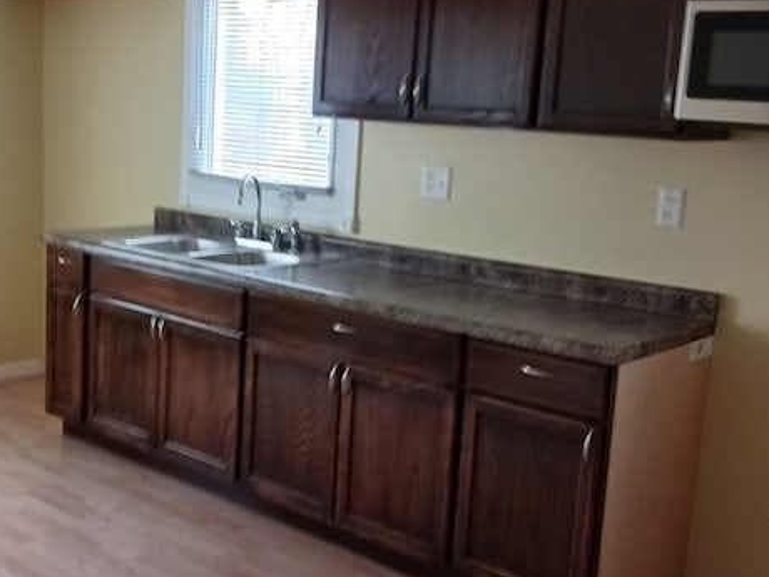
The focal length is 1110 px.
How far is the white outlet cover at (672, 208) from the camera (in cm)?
337.3
